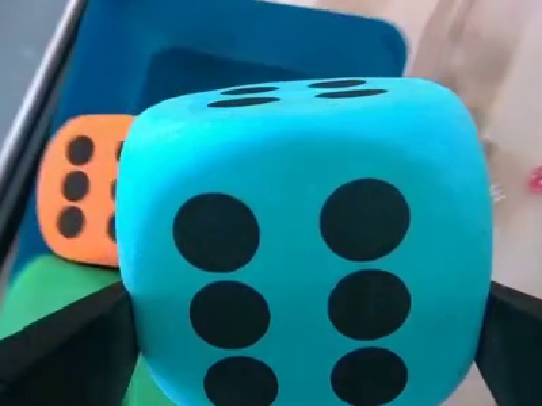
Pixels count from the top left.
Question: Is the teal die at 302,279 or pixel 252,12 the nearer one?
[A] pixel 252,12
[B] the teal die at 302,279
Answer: [B]

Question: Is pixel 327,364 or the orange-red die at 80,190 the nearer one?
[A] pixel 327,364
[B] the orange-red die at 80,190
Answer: [A]

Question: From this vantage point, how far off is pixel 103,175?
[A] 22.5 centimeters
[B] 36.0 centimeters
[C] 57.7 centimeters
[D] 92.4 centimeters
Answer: [A]

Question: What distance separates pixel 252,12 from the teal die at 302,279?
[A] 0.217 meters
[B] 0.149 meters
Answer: [A]

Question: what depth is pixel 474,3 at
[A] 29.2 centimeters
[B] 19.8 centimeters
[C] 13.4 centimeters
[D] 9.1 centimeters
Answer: [A]

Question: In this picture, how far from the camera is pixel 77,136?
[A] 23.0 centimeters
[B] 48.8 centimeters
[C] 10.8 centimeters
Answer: [A]

